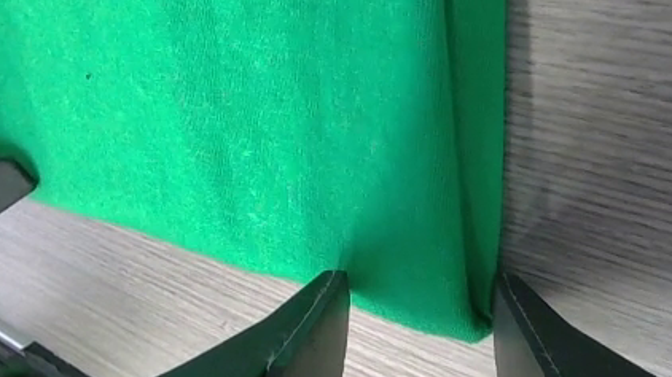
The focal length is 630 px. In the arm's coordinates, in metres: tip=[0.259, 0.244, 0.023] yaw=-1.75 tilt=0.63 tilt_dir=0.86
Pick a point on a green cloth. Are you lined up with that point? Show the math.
Green cloth: at (204, 38)
Going straight down, the gripper lands at: (417, 287)
Gap right in the image ≈ -0.056 m
Gap up in the image ≈ 0.052 m
Image right, in the arm's axes = (cos(yaw), sin(yaw)) = (cos(-1.75), sin(-1.75)) = (-0.178, -0.984)
Image up, in the arm's axes = (-sin(yaw), cos(yaw)) = (0.984, -0.178)
Move = gap right · image right + gap up · image up = -0.056 · (-0.178, -0.984) + 0.052 · (0.984, -0.178) = (0.061, 0.046) m
Goal = tip + move = (0.259, 0.244) + (0.061, 0.046) = (0.320, 0.290) m
Length of the move = √(0.061² + 0.046²) = 0.076 m
Lined up (within 0.02 m)? 0.076 ≥ 0.02, so no
